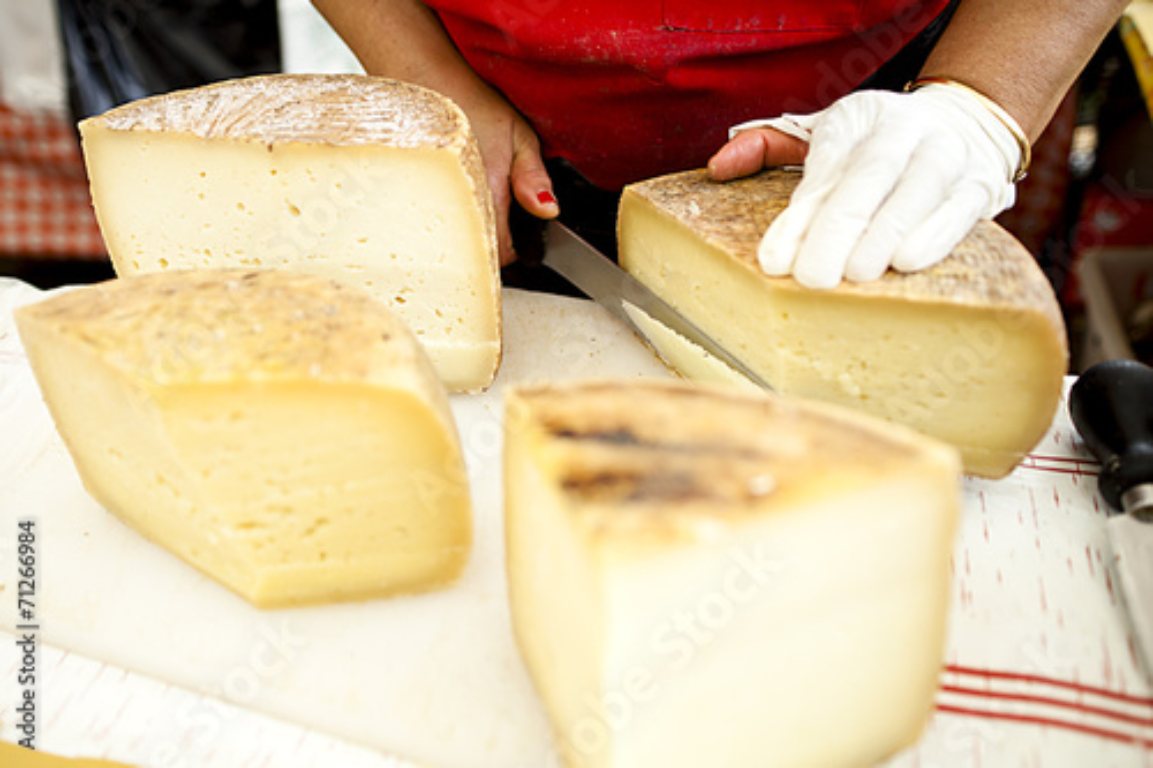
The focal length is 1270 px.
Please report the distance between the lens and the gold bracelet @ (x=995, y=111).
0.611 m
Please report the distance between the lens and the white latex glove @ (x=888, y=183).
0.563 m
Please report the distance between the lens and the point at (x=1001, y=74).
0.625 m
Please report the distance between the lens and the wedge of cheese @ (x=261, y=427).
0.481 m
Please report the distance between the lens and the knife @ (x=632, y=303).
0.656 m
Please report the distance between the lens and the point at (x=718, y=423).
0.434 m
